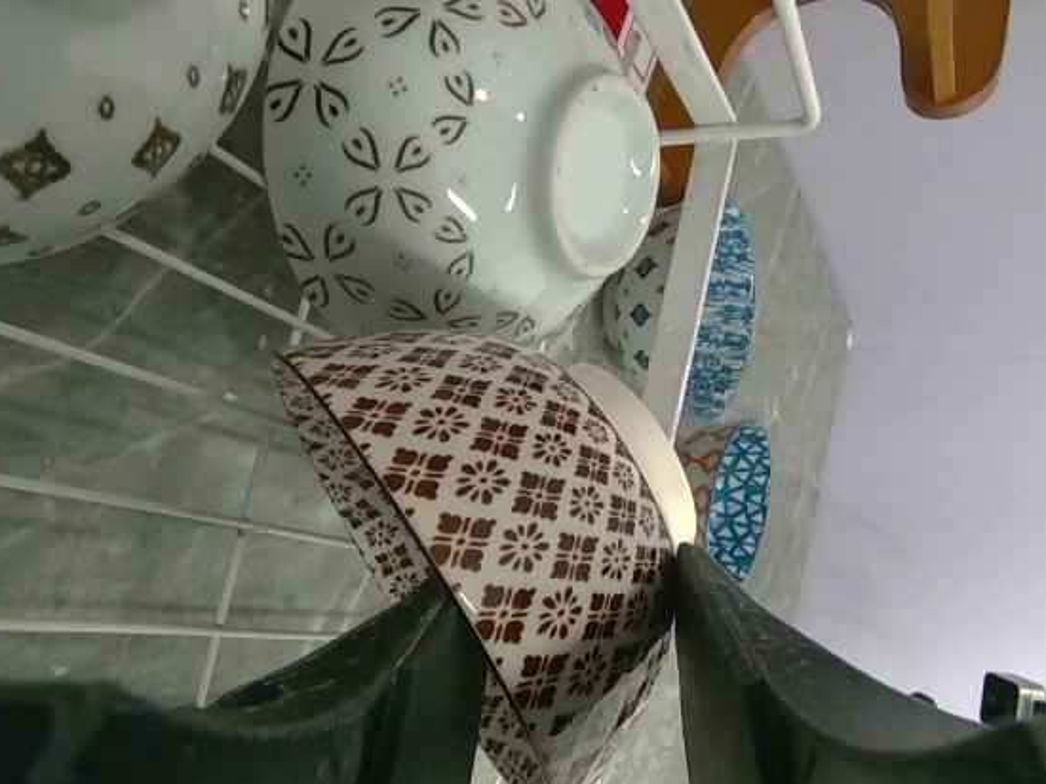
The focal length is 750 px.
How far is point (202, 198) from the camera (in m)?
0.206
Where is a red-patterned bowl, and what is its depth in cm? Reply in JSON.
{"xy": [470, 467], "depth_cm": 12.0}
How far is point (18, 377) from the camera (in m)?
0.174
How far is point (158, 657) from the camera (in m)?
0.214
